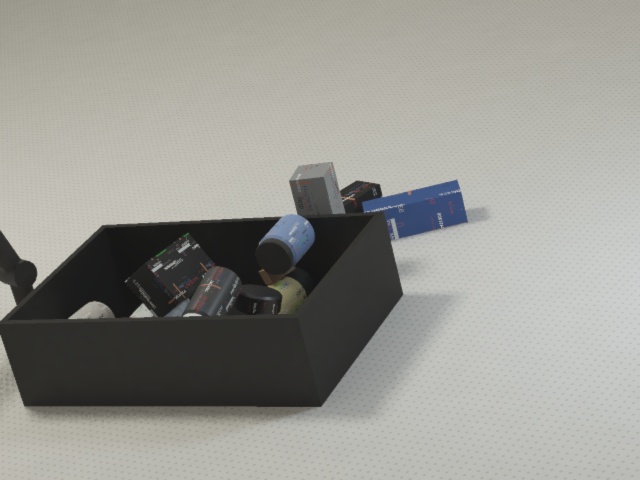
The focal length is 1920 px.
Which one is more distant from the lens: the spot at pixel <530, 118> or the jar at <215, 293>?

spot at pixel <530, 118>

Tell me if the can at <258, 300> is nearer to the camera than 5.7 meters. (yes/no)

yes

Using depth, how far is the box at <421, 209> from the can at <258, 300>? Answer in m. Leave out the unit.

0.52

